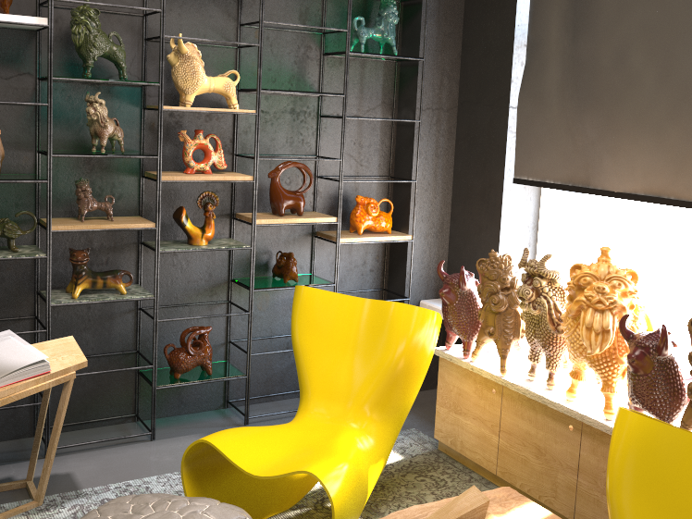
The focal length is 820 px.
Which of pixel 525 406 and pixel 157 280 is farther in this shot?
pixel 157 280

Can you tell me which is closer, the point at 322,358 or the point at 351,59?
the point at 322,358

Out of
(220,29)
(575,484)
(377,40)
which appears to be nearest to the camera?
(575,484)

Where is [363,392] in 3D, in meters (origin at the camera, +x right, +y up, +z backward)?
(0.07, -0.53, -3.31)

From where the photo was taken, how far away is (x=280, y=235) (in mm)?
4500

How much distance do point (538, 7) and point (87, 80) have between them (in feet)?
7.46

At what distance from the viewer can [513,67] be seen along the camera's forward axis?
4343 mm

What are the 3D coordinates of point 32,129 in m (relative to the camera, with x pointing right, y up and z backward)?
(-1.45, 0.60, -3.73)

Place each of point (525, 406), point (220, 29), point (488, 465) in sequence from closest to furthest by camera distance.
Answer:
point (525, 406), point (488, 465), point (220, 29)

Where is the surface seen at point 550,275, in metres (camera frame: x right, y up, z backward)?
(0.82, -0.06, -3.32)

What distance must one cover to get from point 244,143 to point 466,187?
132cm

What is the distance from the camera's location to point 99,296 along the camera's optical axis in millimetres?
3823

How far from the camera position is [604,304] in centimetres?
303

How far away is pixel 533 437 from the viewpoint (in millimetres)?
3496

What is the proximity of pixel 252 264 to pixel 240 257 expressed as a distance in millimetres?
279

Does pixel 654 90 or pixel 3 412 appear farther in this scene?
pixel 3 412

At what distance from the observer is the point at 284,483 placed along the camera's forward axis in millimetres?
3459

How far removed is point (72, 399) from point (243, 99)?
174 centimetres

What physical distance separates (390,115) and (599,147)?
1318 mm

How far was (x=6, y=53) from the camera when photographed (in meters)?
3.61

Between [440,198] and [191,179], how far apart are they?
1.58 m

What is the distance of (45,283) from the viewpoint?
389 centimetres

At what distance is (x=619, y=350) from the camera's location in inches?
122
